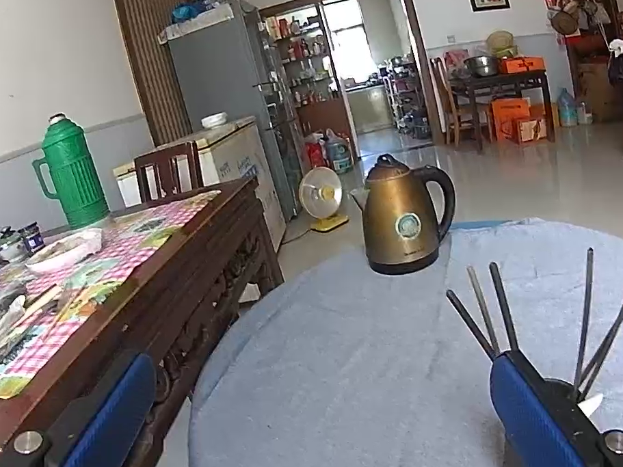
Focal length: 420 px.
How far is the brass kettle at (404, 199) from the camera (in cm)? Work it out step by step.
Actual size ≈ 23.2 cm
Opposite edges: (395, 158), (421, 269)
Apparent size = √((421 − 395)² + (269 − 158)²) = 114 px
Depth = focal length × actual size / apparent size = 420 × 23.2 / 114 = 85.5 cm
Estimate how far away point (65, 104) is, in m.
1.76
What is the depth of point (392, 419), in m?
0.49
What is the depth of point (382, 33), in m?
4.57
